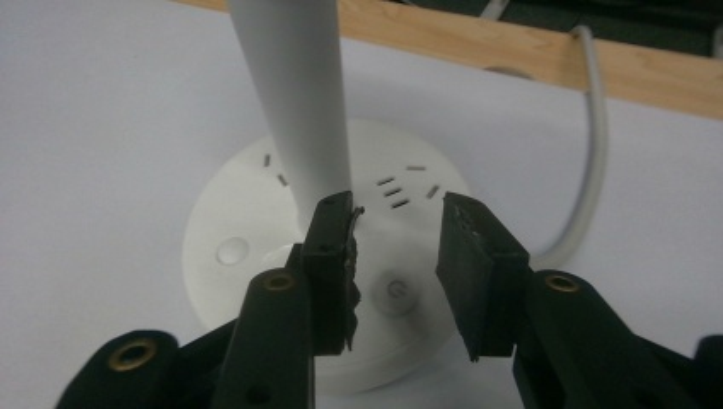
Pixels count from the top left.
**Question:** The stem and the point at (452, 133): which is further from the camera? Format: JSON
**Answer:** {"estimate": "point at (452, 133)"}

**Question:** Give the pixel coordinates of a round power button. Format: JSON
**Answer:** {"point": [393, 288]}

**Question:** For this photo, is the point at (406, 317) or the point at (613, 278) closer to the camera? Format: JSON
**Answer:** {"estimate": "point at (406, 317)"}

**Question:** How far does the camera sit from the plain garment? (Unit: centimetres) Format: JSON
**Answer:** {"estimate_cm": null}

